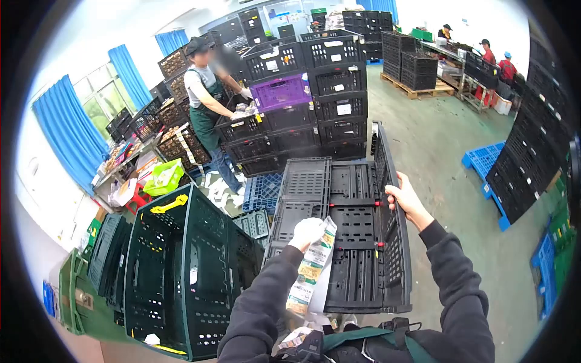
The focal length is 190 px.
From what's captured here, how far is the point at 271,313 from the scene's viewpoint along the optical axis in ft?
1.038

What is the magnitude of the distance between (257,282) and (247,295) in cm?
3.6

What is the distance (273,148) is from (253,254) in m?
0.877

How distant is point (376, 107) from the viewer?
2.058 metres

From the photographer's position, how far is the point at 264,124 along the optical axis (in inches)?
51.22

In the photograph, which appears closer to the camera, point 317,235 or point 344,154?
point 317,235

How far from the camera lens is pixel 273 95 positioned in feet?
3.730

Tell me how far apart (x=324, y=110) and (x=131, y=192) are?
2.259 meters

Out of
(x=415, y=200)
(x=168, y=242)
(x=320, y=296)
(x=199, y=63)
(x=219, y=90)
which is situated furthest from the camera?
(x=219, y=90)

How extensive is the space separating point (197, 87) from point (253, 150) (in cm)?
69.8

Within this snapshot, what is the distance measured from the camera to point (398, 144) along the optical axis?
1718 mm

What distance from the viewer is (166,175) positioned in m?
1.874

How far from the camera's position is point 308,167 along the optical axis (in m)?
0.770

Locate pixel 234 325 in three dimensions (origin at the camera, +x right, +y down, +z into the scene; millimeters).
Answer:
(-111, 246, 234)

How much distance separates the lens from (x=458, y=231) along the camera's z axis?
3.460 feet

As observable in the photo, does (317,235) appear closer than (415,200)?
No

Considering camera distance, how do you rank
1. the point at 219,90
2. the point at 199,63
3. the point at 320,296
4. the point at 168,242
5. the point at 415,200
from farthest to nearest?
the point at 219,90 > the point at 199,63 > the point at 168,242 > the point at 320,296 > the point at 415,200

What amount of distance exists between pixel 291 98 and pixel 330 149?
0.553 meters

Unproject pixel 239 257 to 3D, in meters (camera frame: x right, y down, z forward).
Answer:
(-0.266, 0.332, 0.748)

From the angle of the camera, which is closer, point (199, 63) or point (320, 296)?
point (320, 296)

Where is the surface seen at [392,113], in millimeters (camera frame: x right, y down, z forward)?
(1126, -837, 1929)

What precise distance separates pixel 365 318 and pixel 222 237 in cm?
100.5

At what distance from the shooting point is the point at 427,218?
327mm
